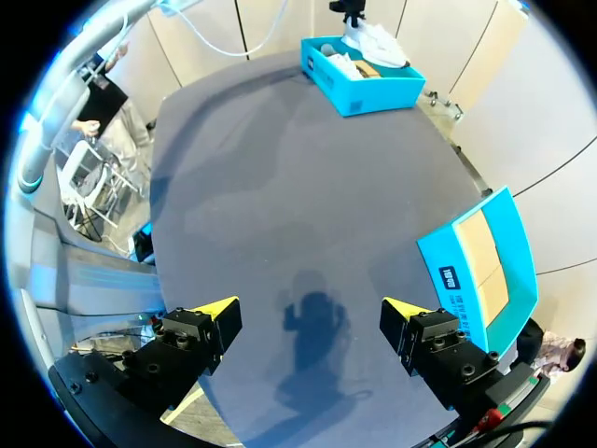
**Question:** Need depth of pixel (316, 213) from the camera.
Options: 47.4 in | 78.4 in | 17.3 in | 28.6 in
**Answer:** 17.3 in

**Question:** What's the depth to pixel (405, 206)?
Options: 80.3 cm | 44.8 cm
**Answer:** 44.8 cm

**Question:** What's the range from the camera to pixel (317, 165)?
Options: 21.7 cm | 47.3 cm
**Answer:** 47.3 cm

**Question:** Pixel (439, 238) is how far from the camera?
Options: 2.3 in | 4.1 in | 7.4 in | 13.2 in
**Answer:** 13.2 in

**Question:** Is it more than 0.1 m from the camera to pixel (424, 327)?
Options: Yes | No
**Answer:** No

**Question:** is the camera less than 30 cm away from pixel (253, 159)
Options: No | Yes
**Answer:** No

